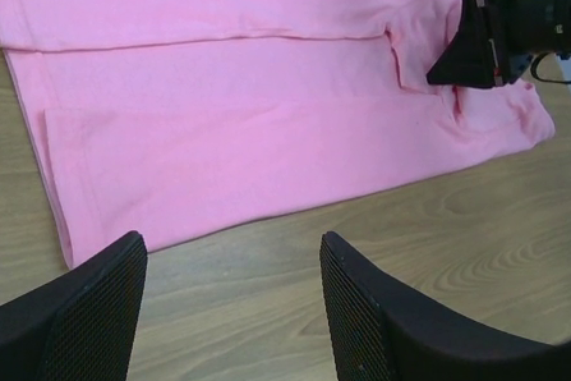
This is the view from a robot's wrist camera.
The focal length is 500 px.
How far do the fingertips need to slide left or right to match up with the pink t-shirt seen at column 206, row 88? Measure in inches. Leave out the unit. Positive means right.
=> -1.2
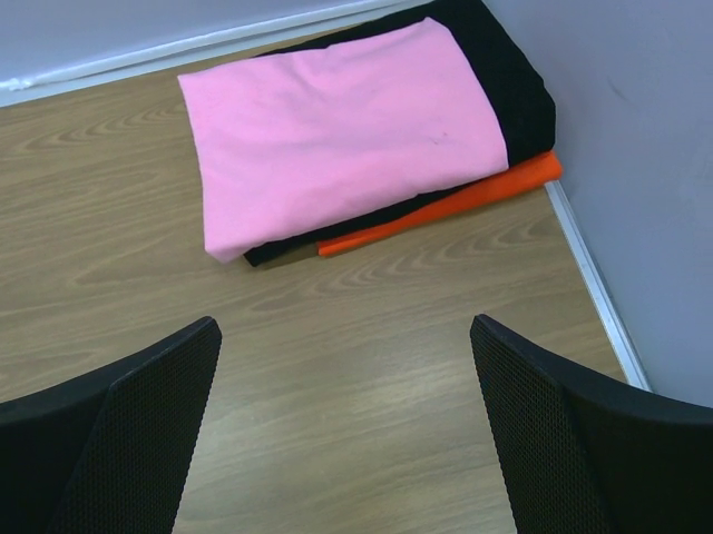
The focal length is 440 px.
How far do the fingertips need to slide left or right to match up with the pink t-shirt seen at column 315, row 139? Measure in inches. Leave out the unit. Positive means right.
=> -1.1
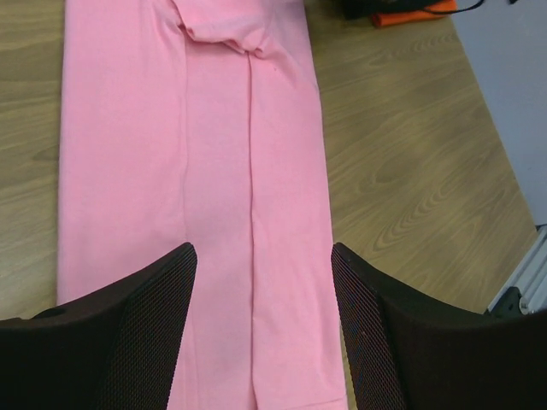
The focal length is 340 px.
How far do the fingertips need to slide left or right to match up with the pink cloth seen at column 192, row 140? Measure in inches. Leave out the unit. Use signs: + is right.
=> -2.7
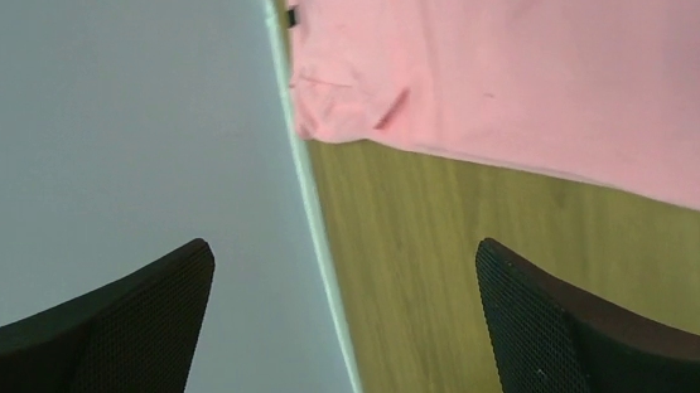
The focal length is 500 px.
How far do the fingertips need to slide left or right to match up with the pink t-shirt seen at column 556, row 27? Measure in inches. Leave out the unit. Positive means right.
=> 3.8
